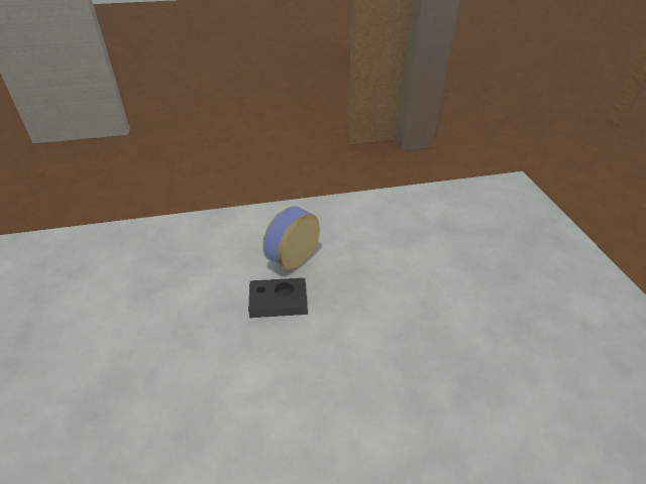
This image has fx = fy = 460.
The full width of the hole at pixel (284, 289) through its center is 2.5 cm.
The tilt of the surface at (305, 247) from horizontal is 90 degrees.
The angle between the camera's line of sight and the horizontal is 42 degrees.
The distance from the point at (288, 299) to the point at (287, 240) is 7.6 cm.
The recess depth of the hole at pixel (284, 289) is 1.3 cm.
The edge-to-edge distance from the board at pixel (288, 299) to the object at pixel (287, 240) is 1.6 cm.
